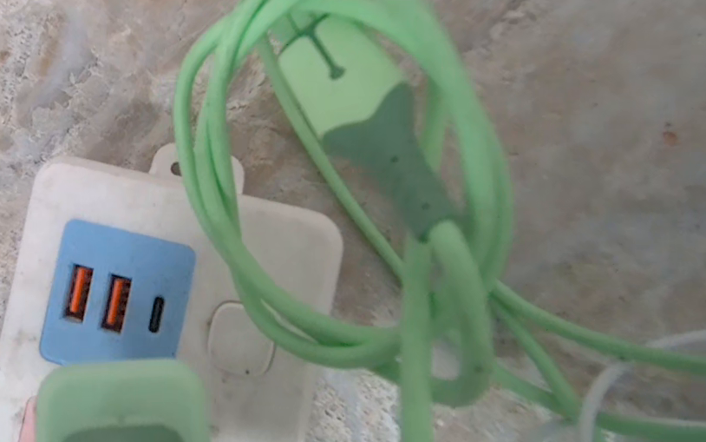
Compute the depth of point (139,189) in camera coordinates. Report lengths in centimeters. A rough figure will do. Point (139,189) sits about 14 centimeters away.
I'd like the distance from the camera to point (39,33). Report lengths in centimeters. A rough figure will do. Estimated at 16 centimeters.
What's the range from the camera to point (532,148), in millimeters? It's about 183 millimeters away.
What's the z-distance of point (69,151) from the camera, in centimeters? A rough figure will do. Around 16 centimeters.
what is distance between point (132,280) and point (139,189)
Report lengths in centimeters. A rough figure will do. roughly 2 centimeters
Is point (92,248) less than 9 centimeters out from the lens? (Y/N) N.
